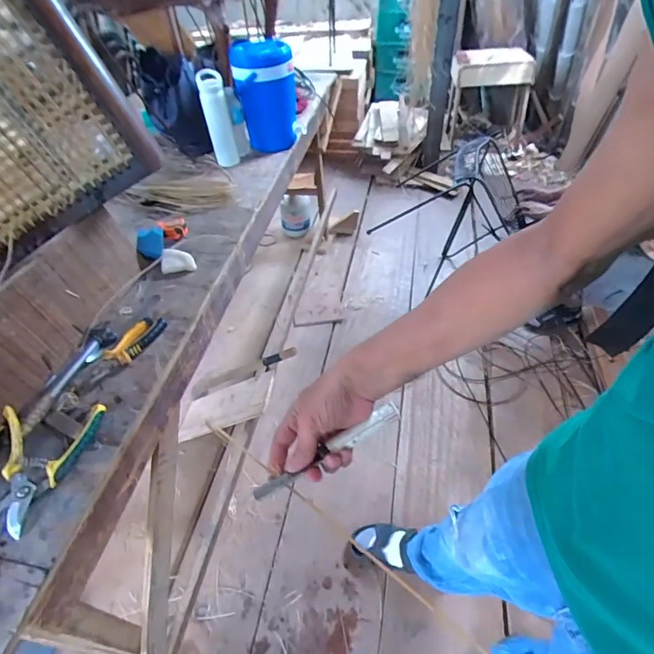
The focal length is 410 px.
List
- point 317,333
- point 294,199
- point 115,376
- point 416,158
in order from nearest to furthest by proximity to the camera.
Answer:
1. point 115,376
2. point 317,333
3. point 294,199
4. point 416,158

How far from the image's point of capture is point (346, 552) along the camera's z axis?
3.759 feet

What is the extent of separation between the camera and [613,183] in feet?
0.856

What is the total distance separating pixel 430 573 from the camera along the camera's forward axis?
0.971 metres

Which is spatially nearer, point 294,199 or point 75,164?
point 75,164

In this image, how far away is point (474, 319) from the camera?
0.416m

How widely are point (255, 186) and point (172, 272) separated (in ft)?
1.217

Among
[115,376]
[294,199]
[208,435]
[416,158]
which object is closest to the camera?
[115,376]

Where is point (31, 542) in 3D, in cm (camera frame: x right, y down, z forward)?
(-37.3, 27.1, 52.1)

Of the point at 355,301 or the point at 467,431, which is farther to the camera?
the point at 355,301

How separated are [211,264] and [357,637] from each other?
3.151ft

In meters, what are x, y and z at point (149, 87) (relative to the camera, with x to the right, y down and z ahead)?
(-0.487, -0.656, 1.134)

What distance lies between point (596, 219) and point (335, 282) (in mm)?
1570

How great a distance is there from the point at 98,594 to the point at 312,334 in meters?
1.018

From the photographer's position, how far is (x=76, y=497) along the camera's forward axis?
556 mm

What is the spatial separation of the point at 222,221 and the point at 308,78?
2.940 feet

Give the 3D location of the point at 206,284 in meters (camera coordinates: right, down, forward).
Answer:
(-0.247, -0.086, 0.845)

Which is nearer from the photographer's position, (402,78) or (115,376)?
(115,376)

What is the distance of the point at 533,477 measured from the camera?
1.663 feet

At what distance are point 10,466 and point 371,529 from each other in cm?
87.9

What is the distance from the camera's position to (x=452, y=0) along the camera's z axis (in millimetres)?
1878

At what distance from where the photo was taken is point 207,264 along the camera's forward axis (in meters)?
0.881

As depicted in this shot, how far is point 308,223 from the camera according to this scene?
205.4 cm
